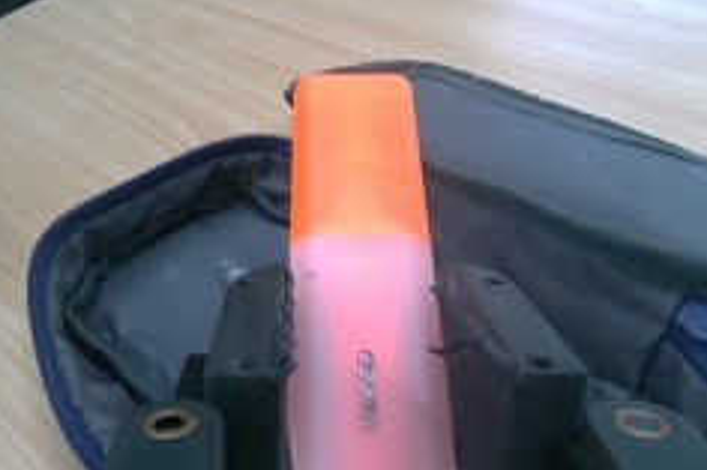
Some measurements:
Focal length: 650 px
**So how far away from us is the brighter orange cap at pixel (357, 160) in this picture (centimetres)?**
9.6 cm

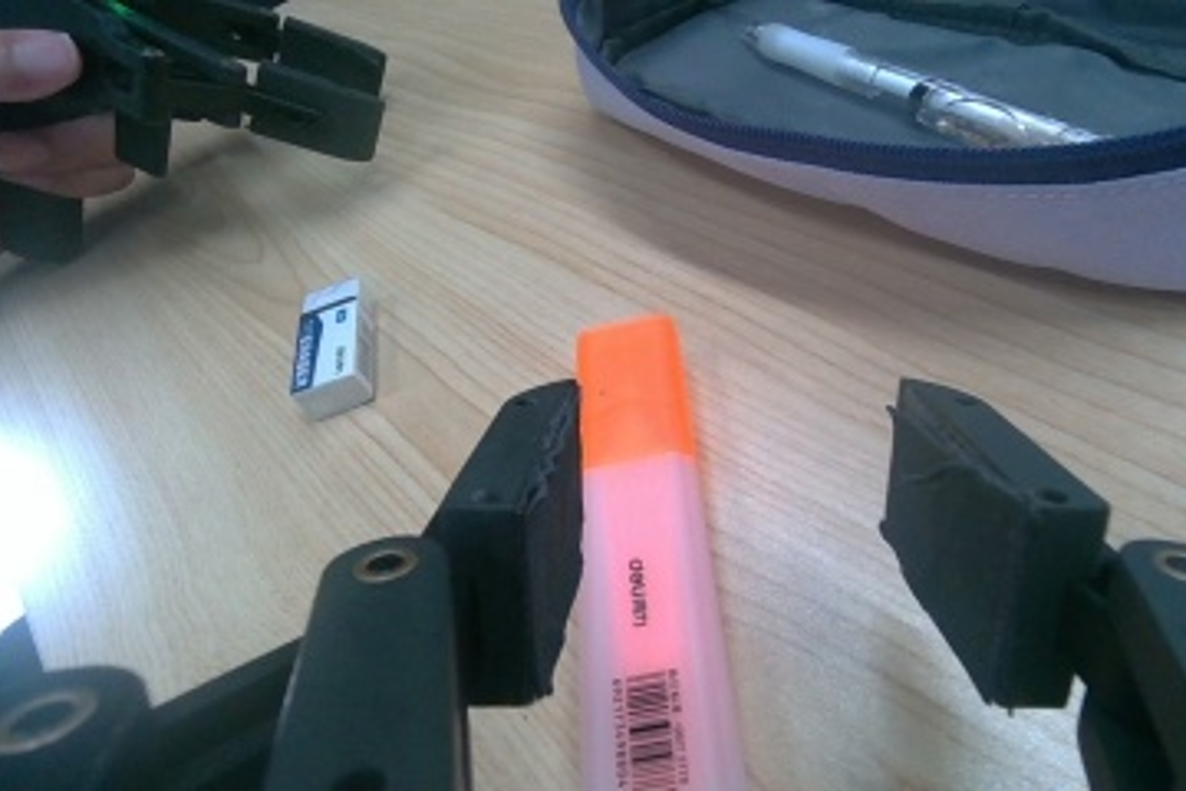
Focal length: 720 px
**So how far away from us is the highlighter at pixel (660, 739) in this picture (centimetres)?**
10.7 cm

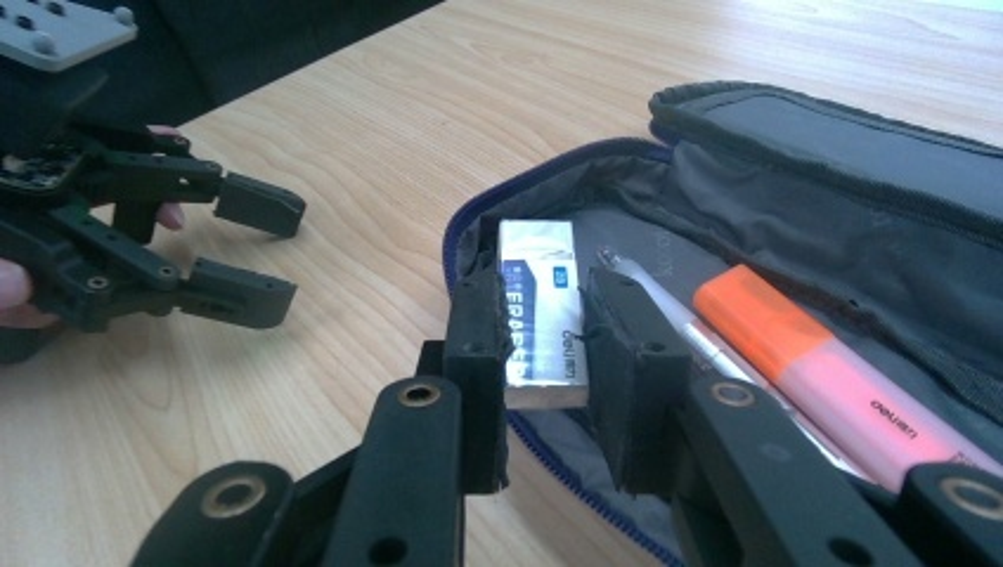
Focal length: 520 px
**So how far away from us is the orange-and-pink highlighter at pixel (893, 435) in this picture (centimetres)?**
14.0 cm

